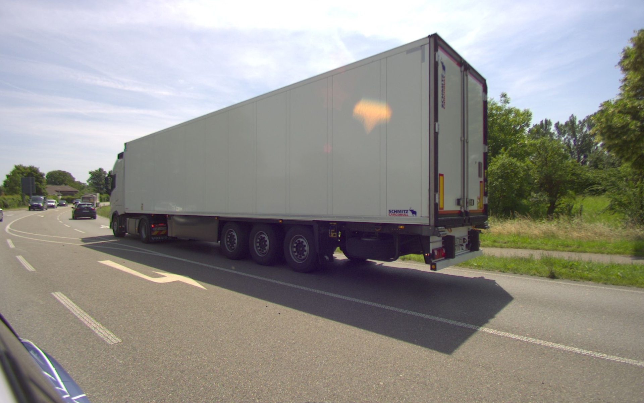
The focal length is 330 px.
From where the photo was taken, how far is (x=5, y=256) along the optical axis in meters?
9.55

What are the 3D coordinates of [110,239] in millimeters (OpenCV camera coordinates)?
(-8598, 1588, 13912)

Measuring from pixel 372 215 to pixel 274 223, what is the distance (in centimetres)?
319

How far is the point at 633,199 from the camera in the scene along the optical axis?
1531 cm

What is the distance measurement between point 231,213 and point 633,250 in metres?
11.3

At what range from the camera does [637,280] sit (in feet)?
20.1

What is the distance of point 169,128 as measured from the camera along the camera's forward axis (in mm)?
11132

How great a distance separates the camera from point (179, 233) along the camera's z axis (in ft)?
40.9

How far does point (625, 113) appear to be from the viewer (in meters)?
10.3

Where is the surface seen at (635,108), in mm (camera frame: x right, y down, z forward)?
(10032, -2794, 10557)

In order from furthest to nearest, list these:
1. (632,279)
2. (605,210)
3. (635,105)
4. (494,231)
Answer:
(605,210) → (635,105) → (632,279) → (494,231)

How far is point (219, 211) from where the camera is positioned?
9093 millimetres

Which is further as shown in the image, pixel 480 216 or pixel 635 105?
pixel 635 105

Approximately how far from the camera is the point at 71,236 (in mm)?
15489

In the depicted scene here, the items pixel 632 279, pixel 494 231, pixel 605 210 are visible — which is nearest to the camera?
pixel 494 231

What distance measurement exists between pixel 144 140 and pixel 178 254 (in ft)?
17.4

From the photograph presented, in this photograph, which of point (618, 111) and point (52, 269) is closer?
point (52, 269)

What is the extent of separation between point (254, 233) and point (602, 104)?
12431 mm

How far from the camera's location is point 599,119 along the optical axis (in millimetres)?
10871

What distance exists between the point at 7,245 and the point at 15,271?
653 centimetres

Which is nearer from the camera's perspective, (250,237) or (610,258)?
(250,237)

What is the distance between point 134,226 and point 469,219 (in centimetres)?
1307

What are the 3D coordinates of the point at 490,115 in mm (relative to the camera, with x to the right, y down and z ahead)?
(2346, -1118, 4521)
